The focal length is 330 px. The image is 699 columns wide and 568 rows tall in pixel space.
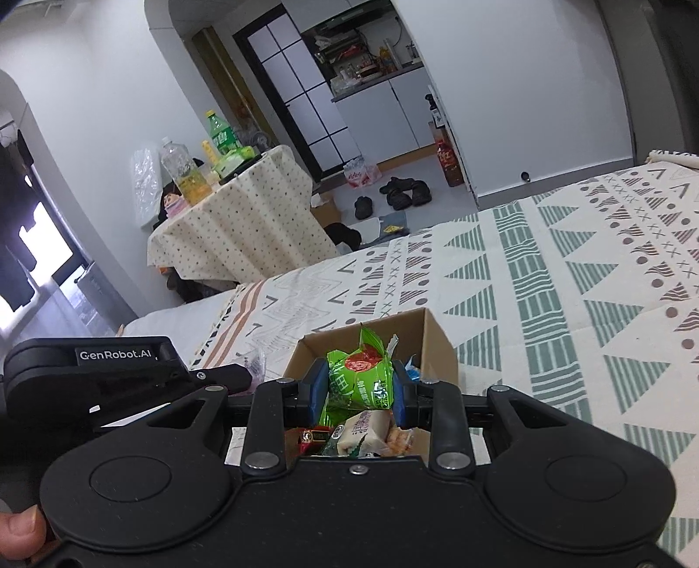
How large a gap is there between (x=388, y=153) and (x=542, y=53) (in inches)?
68.05

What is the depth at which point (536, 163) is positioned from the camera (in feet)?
4.237

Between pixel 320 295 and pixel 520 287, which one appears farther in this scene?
pixel 320 295

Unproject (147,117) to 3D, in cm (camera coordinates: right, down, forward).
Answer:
(-121.7, -98.0, 139.6)

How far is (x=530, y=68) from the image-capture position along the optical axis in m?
1.018

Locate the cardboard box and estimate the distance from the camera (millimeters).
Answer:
(437,341), 276 millimeters

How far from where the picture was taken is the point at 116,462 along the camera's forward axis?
0.044 m

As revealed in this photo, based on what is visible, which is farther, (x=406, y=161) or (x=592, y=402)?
(x=406, y=161)

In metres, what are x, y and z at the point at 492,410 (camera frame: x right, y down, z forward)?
(0.038, 0.035, 0.082)

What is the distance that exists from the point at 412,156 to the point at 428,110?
0.423m

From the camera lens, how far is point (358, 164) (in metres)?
2.506

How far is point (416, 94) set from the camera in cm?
218.8

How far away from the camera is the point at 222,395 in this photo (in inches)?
3.37

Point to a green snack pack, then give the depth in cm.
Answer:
(360, 385), 12.3 cm

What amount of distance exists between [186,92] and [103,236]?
87.5 cm

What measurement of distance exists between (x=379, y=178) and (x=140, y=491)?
262.8 cm

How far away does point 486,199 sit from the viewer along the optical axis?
1467mm

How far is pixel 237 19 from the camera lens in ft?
7.469

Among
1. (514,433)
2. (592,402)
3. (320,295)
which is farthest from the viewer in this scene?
(320,295)
